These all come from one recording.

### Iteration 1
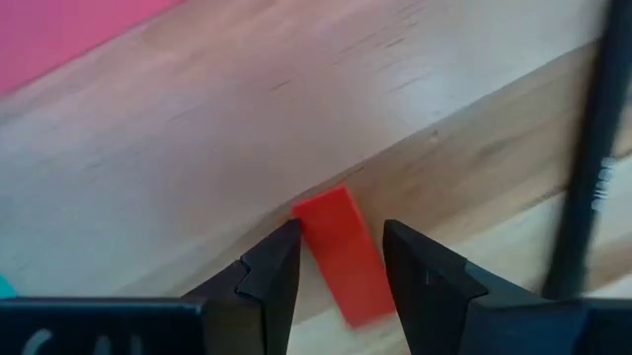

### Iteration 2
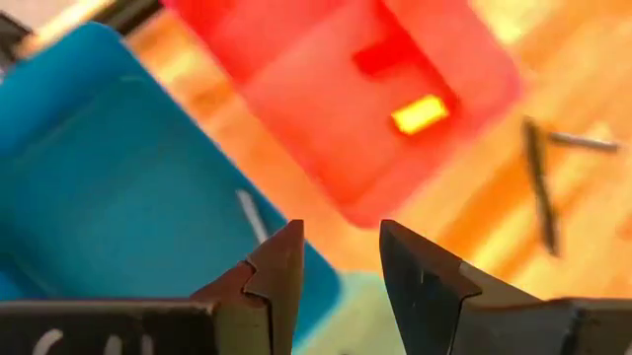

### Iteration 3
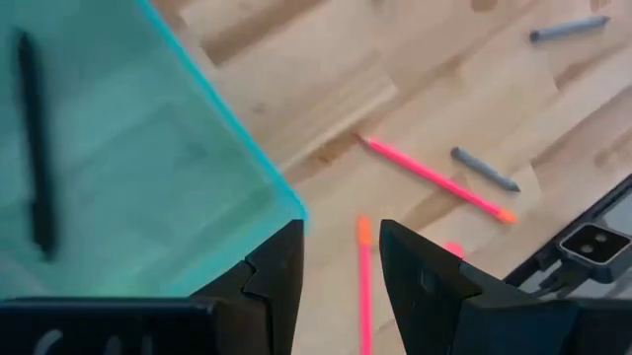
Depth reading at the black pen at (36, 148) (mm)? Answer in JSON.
{"estimate_mm": 202}
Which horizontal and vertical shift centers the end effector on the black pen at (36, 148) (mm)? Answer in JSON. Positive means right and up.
{"right_mm": -190, "up_mm": 6}
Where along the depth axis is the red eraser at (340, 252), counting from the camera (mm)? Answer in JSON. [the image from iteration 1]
{"estimate_mm": 113}
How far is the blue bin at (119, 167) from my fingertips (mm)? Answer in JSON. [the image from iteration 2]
{"estimate_mm": 235}
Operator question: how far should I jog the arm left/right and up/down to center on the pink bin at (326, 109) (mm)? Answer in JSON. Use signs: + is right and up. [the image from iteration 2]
{"right_mm": -3, "up_mm": 15}
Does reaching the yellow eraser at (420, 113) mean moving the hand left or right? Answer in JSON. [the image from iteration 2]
{"estimate": "right"}
